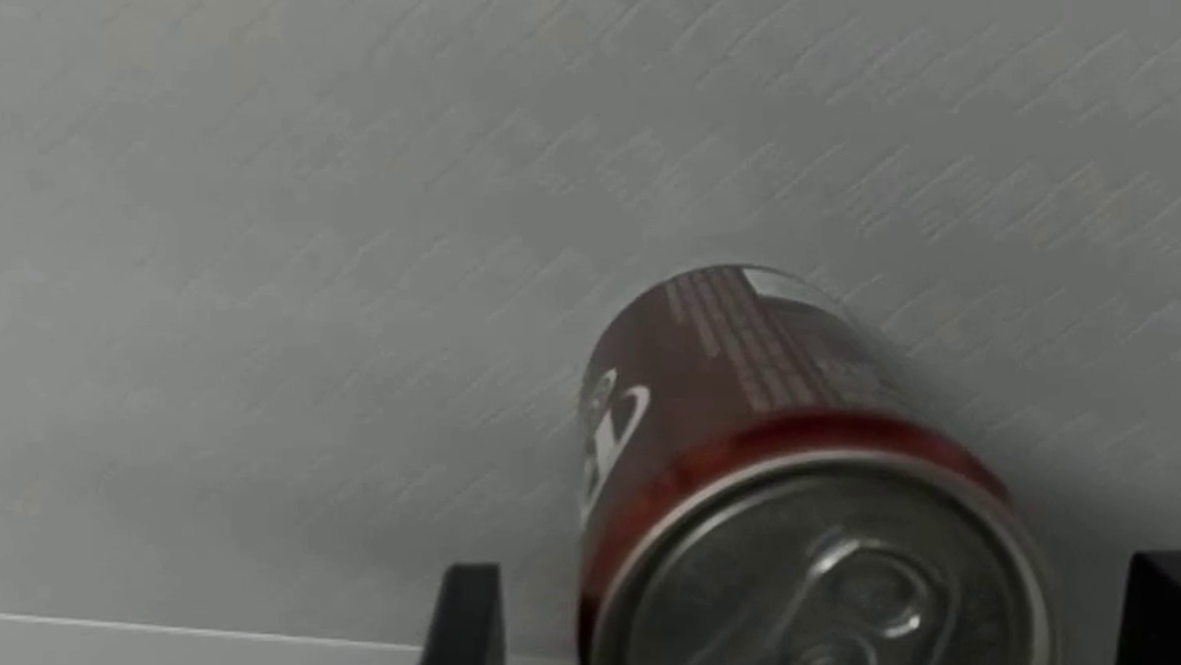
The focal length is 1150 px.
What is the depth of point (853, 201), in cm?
21.6
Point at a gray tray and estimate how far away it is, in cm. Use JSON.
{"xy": [125, 228], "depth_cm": 21.6}
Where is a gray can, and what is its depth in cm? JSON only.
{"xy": [813, 594], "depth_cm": 12.7}
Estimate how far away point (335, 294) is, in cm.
22.1
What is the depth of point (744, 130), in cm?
21.1
